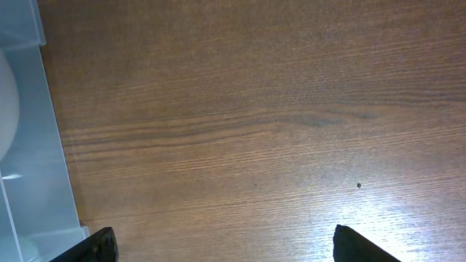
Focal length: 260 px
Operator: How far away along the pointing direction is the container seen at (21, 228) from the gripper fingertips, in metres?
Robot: 0.163 m more.
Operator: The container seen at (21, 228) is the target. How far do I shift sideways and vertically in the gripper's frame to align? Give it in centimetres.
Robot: It's 23.0 cm left and 14.2 cm down.
